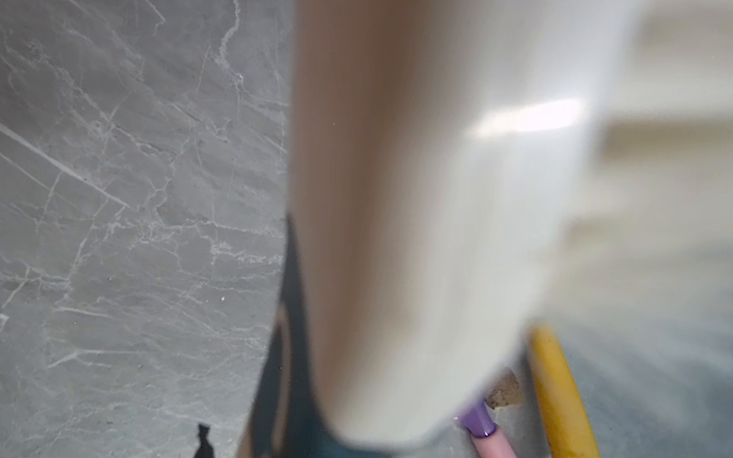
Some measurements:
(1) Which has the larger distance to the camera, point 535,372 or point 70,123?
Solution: point 535,372
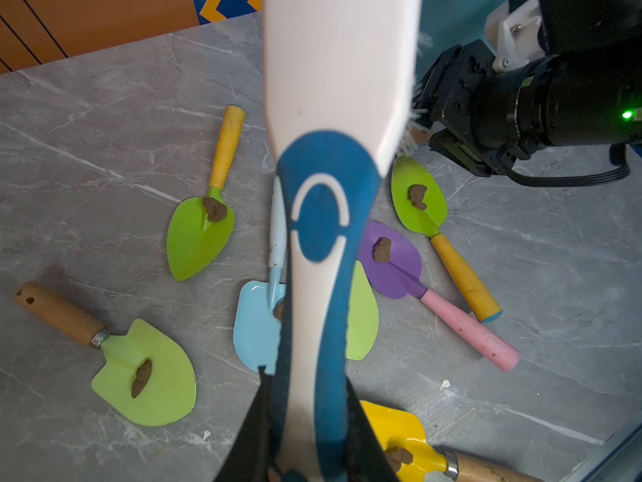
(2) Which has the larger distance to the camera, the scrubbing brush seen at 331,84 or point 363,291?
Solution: point 363,291
